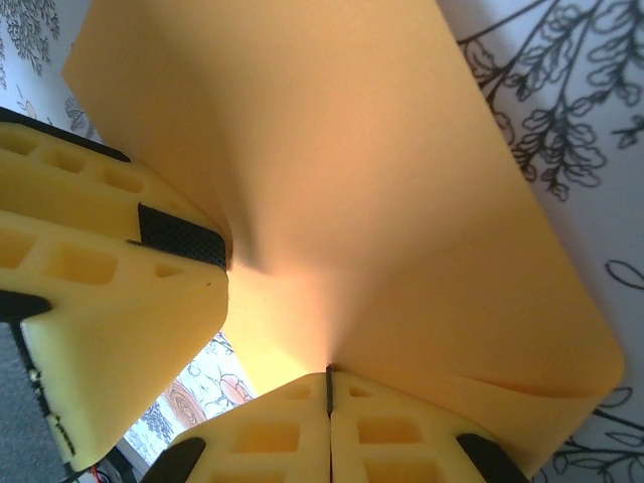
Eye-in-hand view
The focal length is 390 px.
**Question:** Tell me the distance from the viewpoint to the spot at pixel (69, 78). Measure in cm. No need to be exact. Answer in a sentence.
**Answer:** The range from the camera to the spot at pixel (69, 78) is 12 cm.

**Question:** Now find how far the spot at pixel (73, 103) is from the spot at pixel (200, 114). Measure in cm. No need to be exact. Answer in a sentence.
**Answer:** The distance from the spot at pixel (200, 114) to the spot at pixel (73, 103) is 7 cm.

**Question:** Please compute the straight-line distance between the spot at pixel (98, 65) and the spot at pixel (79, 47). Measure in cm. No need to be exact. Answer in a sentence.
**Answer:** A straight line from the spot at pixel (98, 65) to the spot at pixel (79, 47) would be 1 cm long.

